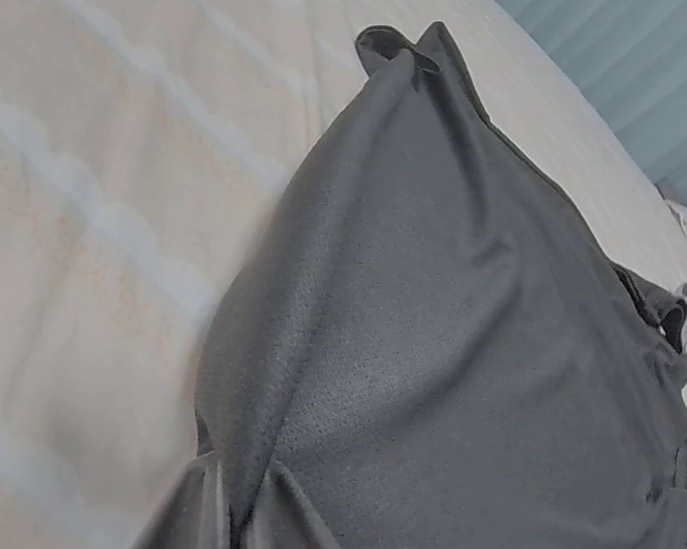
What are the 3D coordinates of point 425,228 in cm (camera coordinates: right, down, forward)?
(4.3, -2.4, 22.5)

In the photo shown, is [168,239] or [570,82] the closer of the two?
[168,239]

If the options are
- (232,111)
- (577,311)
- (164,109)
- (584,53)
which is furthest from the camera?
(584,53)

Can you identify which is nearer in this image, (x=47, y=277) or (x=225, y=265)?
(x=47, y=277)

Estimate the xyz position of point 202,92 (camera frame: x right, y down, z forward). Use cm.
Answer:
(-6.4, -8.7, 18.2)

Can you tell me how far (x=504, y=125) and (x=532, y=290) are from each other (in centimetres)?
22.6

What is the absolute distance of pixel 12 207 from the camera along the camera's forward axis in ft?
0.351

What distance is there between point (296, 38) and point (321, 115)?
72 millimetres

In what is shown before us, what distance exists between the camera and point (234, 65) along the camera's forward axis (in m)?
0.206

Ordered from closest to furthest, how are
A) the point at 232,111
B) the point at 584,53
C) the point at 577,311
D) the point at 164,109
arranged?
the point at 164,109, the point at 232,111, the point at 577,311, the point at 584,53

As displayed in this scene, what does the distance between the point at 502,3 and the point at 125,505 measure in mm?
1685

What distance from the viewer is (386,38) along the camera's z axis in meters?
0.308

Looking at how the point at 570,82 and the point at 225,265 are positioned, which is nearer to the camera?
the point at 225,265

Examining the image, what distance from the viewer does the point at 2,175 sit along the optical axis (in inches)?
4.24

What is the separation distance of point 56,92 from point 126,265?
8.0 centimetres

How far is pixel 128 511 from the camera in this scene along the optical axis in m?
0.101

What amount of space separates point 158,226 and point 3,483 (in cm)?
9.8

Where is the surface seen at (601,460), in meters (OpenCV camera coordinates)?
(0.172, 0.119, 0.257)

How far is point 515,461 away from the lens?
7.75 inches

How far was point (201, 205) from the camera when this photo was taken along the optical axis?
157 millimetres

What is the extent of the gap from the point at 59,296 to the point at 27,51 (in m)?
0.111

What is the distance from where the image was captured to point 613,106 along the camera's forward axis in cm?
143.4

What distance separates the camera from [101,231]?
126 millimetres
